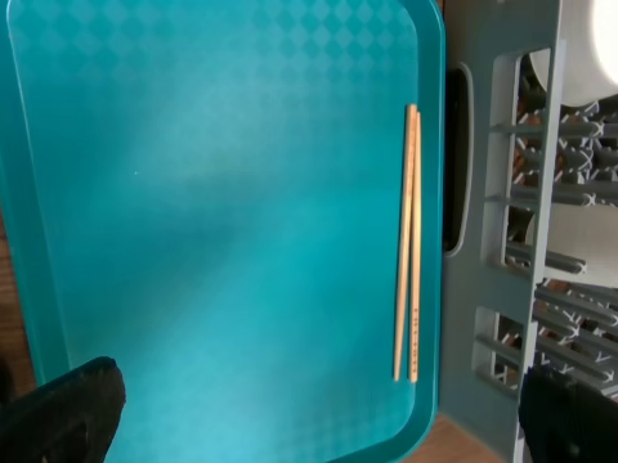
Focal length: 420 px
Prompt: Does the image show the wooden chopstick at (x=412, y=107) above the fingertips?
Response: yes

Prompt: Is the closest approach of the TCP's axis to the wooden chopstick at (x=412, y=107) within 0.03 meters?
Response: no

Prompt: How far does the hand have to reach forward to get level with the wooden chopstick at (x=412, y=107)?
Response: about 0.274 meters

